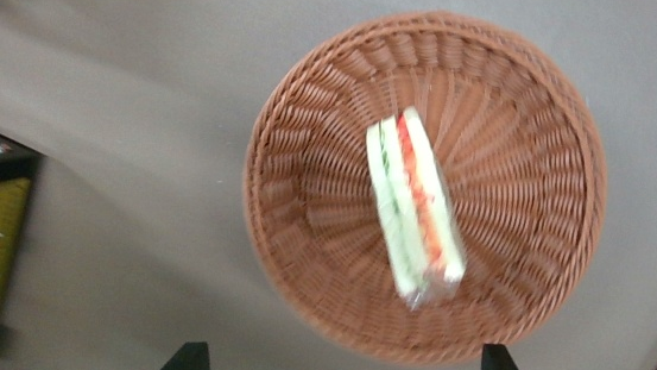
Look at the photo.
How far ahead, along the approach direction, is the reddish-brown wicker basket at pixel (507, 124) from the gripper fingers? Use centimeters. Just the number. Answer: 24.6
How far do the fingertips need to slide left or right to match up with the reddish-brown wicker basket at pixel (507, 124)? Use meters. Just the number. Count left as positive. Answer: -0.120
